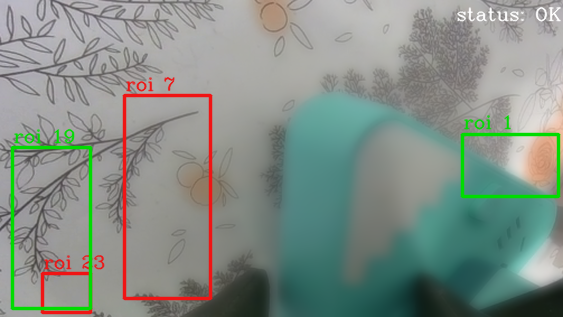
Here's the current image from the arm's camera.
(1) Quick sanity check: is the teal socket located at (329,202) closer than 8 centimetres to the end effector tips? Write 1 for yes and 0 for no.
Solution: 1
